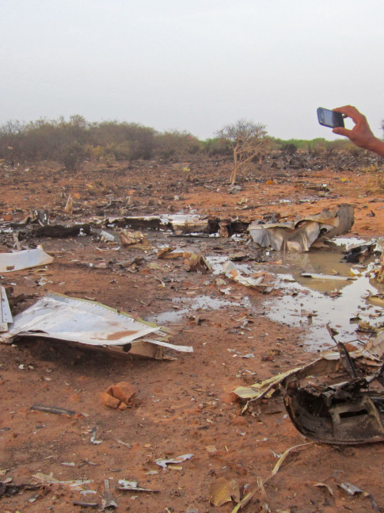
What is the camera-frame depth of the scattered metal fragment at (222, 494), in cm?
243.4
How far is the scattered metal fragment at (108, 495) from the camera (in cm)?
238.5
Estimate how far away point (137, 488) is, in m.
2.512
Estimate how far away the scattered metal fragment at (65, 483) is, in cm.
253.9
